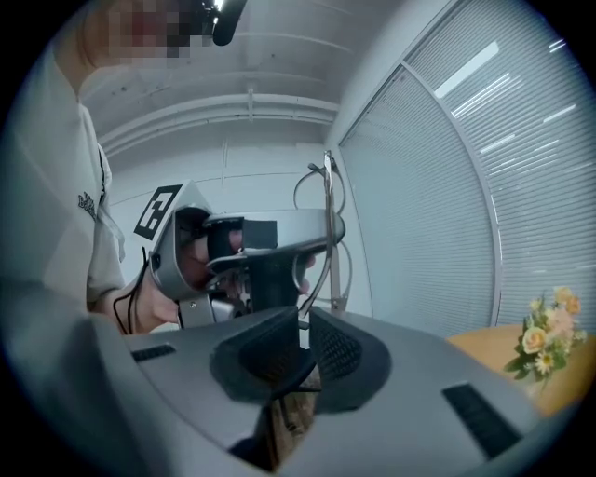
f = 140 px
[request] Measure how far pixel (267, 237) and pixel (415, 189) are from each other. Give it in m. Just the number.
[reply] 1.062
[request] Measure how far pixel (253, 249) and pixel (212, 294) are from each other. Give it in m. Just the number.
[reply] 0.061
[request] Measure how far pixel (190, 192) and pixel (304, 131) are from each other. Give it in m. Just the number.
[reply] 2.191
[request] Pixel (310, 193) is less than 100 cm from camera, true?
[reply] No.
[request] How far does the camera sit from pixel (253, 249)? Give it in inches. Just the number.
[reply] 4.2
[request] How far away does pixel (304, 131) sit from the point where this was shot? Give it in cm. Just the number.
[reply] 174.0
